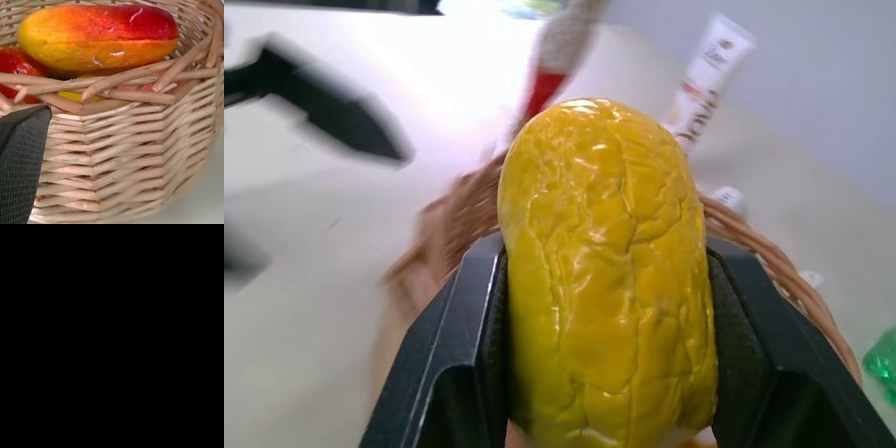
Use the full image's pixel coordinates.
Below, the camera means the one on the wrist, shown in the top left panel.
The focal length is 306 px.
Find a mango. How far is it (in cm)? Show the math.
Location: (98, 35)
Opposite edges: (18, 40), (177, 40)
Apparent size = 177 - 18 = 159 px
Real size: about 11.2 cm
Depth = focal length * real size / apparent size = 306 * 11.2 / 159 = 21.6 cm
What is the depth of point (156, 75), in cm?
13.7
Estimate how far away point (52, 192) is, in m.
0.158
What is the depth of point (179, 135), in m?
0.162
